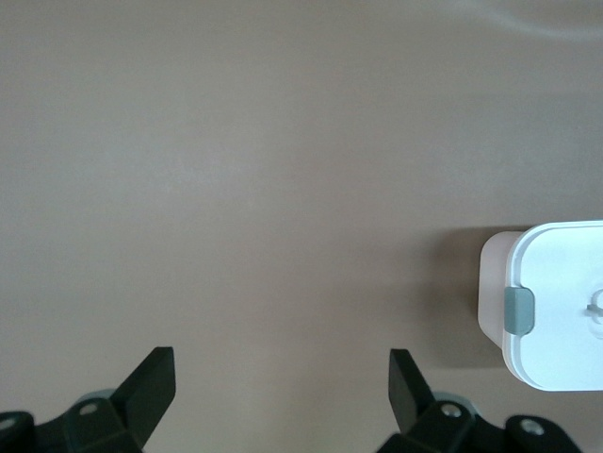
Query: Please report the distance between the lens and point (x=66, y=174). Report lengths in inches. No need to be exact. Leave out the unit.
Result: 25
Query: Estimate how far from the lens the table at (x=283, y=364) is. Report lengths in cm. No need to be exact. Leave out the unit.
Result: 66
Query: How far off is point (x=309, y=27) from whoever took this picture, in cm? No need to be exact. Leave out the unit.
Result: 62
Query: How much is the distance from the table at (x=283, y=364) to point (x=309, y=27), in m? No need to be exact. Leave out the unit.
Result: 0.59
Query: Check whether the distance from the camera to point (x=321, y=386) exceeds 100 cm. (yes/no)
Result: no
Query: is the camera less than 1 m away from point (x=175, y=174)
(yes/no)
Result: yes
